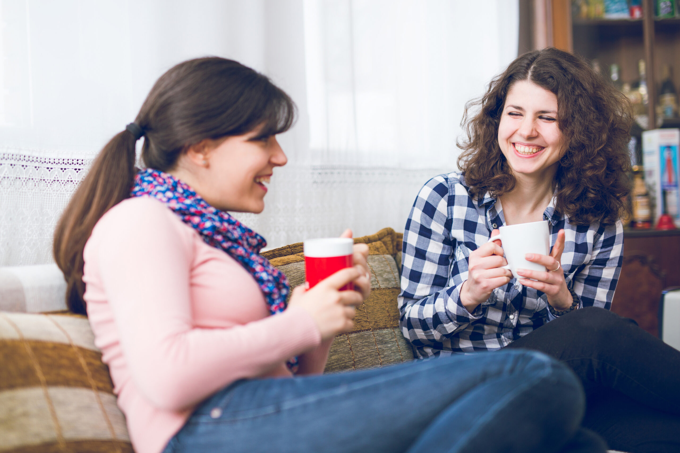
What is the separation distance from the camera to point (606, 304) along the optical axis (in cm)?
129

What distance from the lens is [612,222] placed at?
130 cm

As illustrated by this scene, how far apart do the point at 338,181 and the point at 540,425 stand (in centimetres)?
110

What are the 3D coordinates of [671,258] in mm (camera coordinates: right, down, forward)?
(1420, 138, 2066)

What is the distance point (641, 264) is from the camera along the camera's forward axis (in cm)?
204

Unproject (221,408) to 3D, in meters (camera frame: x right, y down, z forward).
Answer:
(-0.16, 0.25, 0.66)

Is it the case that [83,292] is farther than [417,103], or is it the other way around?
[417,103]

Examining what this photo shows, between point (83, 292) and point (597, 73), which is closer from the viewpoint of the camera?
point (83, 292)

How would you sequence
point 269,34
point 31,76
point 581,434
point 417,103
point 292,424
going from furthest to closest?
point 417,103 > point 269,34 > point 31,76 > point 581,434 > point 292,424

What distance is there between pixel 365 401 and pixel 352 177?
1.09m

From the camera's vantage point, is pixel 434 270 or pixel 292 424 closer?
pixel 292 424

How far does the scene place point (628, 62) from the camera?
2.36 metres

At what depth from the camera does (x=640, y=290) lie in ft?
6.66

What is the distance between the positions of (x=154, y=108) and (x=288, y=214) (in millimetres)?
753

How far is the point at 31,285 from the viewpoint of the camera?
0.83 meters

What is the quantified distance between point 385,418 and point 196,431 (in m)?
0.26

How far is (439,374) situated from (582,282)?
82 centimetres

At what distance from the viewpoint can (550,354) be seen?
3.45ft

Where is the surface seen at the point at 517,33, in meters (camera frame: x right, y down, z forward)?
(0.74, -0.81, 2.02)

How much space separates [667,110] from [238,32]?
2.09m

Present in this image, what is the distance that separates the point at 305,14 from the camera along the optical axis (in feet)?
5.19

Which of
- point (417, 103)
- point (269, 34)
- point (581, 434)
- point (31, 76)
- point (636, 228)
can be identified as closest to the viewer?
point (581, 434)

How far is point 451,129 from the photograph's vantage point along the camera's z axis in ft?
6.14
